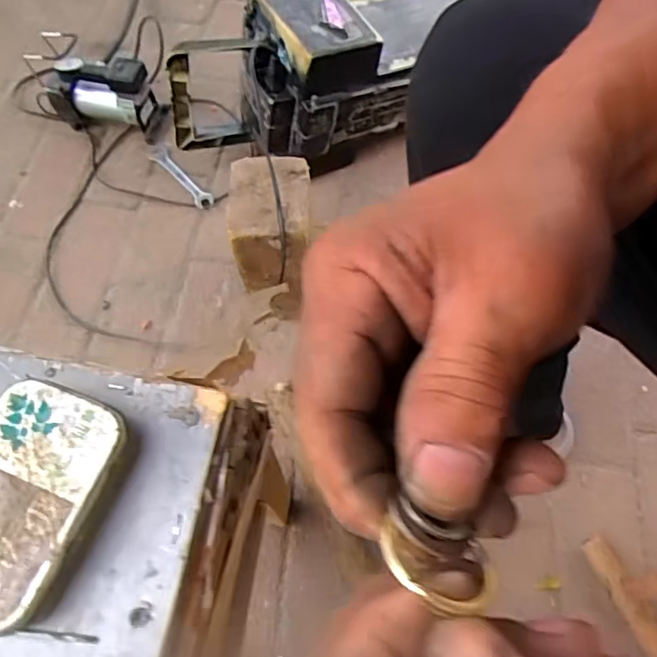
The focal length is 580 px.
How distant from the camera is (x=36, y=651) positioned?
0.238 metres

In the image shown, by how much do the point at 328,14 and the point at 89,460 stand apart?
0.653 metres

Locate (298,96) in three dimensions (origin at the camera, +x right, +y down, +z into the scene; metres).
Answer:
(-0.037, -0.287, 0.720)

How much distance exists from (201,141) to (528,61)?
0.542m

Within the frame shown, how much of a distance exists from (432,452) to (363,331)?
0.118 ft

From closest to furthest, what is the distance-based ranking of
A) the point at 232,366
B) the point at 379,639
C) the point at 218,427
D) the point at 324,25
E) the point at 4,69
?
the point at 379,639, the point at 218,427, the point at 232,366, the point at 324,25, the point at 4,69

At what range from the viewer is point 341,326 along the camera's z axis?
0.156 metres

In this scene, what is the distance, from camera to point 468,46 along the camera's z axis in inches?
14.67

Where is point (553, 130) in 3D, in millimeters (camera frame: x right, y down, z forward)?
(71, -62, 183)

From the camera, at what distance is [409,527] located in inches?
5.46

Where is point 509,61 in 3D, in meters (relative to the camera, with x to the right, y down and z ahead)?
(0.117, -0.173, 0.377)

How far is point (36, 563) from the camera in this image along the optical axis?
23.0 cm

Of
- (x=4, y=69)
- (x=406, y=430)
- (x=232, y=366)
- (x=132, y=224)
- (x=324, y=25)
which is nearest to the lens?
(x=406, y=430)

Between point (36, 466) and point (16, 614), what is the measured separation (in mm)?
56

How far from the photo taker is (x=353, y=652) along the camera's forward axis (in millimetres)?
121

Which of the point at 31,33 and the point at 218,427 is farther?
the point at 31,33

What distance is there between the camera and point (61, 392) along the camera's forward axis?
10.04 inches

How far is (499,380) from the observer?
142 millimetres

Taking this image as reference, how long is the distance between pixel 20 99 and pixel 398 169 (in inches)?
24.27

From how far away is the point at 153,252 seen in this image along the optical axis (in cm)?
83.4

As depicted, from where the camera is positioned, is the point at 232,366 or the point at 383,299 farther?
the point at 232,366

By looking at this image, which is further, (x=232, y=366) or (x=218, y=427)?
(x=232, y=366)

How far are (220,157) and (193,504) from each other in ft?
2.412
